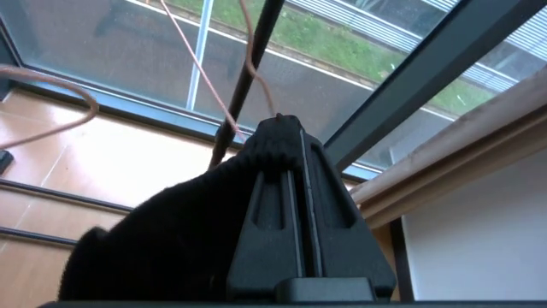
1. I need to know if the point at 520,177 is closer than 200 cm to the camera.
Yes.
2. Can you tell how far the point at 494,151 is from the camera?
The point at 494,151 sits about 83.8 cm away.
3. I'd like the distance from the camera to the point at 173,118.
Its depth is about 134.0 cm.
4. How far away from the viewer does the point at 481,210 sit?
Roughly 110.4 cm from the viewpoint.
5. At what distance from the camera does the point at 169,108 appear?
It's roughly 135.5 cm from the lens.
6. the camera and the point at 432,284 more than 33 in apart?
Yes.
